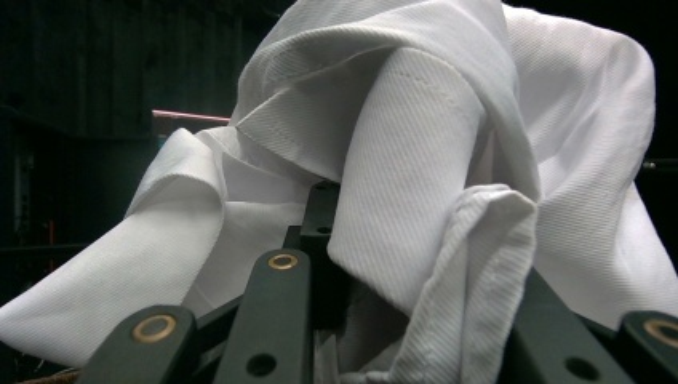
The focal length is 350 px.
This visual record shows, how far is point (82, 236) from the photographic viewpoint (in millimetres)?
1600

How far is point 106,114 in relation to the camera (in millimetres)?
1669

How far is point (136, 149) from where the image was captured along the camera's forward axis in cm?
154.5

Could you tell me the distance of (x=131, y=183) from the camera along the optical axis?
1547 millimetres
